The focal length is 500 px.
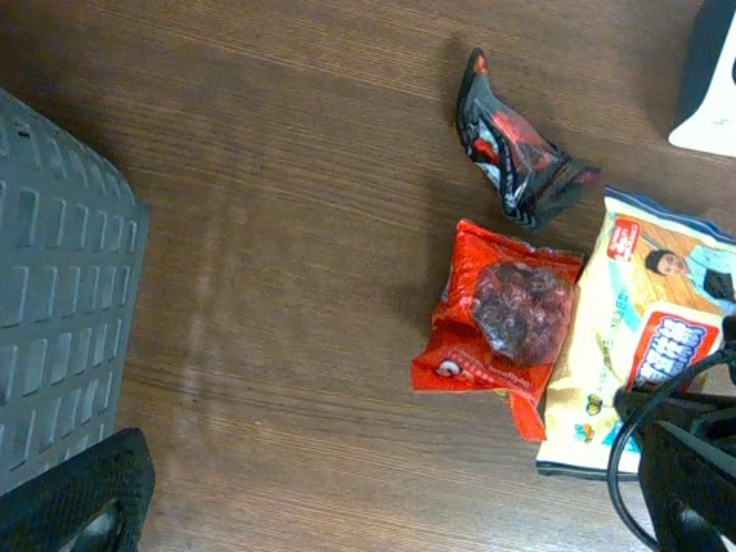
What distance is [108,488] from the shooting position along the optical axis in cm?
8.4

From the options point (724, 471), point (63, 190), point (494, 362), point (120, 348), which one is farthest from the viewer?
point (120, 348)

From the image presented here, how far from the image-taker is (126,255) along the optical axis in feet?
1.16

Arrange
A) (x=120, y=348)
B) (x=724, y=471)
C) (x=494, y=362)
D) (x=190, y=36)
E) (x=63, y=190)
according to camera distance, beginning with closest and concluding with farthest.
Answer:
(x=724, y=471), (x=63, y=190), (x=494, y=362), (x=120, y=348), (x=190, y=36)

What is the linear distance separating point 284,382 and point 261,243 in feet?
0.36

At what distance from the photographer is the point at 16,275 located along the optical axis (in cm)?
23.2

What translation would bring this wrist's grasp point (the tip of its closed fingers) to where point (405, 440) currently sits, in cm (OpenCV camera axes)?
(2.5, 9.6, 29.7)

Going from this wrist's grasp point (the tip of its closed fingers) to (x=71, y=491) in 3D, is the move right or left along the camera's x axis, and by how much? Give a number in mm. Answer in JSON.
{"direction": "left", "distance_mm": 49}

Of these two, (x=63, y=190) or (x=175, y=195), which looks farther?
(x=175, y=195)

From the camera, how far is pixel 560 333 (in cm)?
34.5

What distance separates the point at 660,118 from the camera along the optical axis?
38.5 cm

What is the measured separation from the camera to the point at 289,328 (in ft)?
1.30

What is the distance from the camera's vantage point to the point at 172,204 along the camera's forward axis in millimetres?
398

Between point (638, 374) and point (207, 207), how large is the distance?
34.1 centimetres

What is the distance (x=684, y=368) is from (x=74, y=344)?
368 millimetres

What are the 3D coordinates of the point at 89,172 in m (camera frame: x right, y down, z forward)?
(-0.157, -0.058, 0.290)

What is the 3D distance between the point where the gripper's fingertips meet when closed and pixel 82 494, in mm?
51

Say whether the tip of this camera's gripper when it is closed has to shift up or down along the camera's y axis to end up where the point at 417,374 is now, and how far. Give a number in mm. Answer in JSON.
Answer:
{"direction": "down", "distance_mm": 36}

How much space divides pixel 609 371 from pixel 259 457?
0.27 m

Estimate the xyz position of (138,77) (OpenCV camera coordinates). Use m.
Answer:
(-0.179, -0.156, 0.400)

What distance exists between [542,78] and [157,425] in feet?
1.34

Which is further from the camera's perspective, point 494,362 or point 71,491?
point 494,362

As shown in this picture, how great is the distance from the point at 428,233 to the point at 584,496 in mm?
245

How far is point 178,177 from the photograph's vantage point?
0.40 meters

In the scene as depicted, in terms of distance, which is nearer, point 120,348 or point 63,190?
point 63,190

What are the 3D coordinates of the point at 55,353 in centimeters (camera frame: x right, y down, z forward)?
(-16.5, 4.1, 27.4)

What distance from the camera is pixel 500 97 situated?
38.9 centimetres
